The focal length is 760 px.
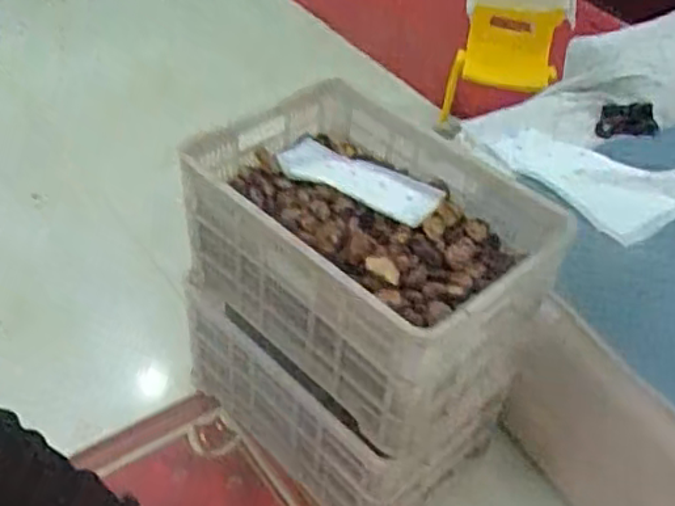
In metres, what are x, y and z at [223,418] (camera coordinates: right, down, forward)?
(-0.237, 0.345, 1.590)

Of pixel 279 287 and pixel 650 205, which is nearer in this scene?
pixel 279 287

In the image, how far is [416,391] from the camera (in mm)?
1127

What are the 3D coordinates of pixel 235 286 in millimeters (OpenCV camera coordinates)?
(-187, 61, 1397)

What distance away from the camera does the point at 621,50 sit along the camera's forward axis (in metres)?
1.94

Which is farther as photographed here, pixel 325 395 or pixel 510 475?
pixel 510 475

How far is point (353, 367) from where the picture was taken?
121.8cm

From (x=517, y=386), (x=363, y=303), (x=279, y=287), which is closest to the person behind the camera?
(x=363, y=303)

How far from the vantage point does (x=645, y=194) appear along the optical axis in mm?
1627

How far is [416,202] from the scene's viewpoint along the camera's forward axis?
139.6 cm

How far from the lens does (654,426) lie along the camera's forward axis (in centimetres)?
134.9

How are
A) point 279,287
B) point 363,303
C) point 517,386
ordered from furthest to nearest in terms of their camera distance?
point 517,386 → point 279,287 → point 363,303

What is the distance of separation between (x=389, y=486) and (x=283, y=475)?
29.7 centimetres

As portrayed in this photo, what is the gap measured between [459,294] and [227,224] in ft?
1.35

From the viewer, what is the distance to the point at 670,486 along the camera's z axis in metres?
1.35

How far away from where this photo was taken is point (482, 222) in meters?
1.37

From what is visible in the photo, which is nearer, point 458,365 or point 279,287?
point 458,365

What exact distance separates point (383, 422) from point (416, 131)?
57.2 centimetres

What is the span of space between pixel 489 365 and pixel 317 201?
418 mm

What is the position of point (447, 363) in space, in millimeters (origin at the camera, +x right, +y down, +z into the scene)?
(161, 162, 1114)

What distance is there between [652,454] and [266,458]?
2.390 feet

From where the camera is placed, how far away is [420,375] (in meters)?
1.10

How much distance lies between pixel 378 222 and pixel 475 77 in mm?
1486
